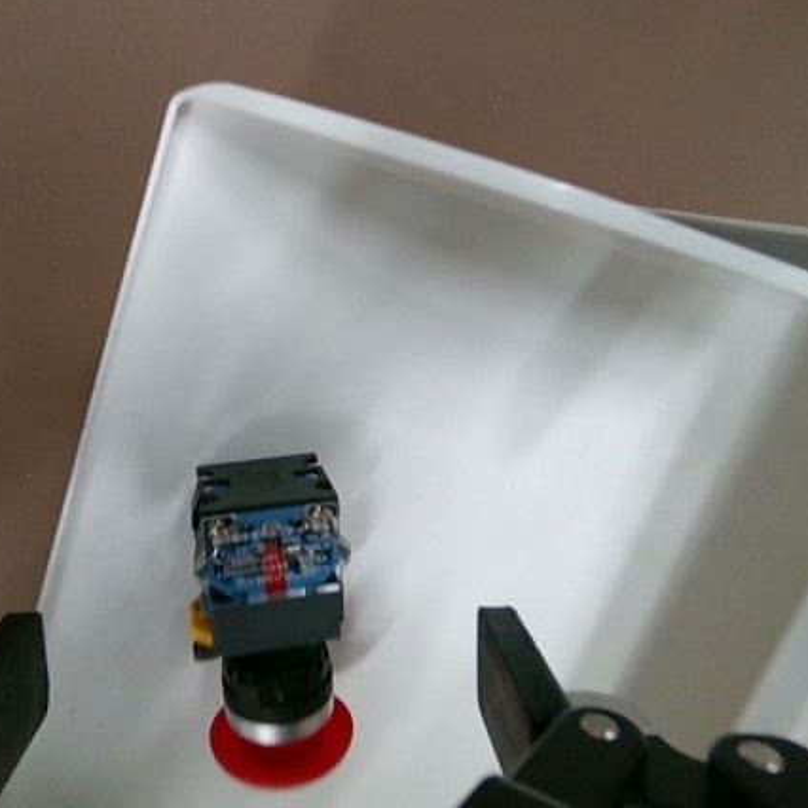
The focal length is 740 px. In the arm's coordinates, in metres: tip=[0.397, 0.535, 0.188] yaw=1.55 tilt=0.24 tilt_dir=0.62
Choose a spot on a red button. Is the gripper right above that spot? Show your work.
Red button: at (275, 590)
Going straight down, the gripper lands at: (254, 576)
Gap right in the image ≈ 0.005 m
Gap up in the image ≈ -0.003 m
Image right, in the arm's axes = (cos(yaw), sin(yaw)) = (cos(1.55), sin(1.55)) = (0.021, 1.000)
Image up, in the arm's axes = (-sin(yaw), cos(yaw)) = (-1.000, 0.021)
Move = gap right * image right + gap up * image up = 0.005 * (0.021, 1.000) + (-0.003) * (-1.000, 0.021) = (0.003, 0.005) m
Goal = tip + move = (0.397, 0.535) + (0.003, 0.005) = (0.400, 0.540) m
Length of the move = sqrt(0.003^2 + 0.005^2) = 0.006 m
Lined up (within 0.02 m)? 0.006 < 0.02, so yes
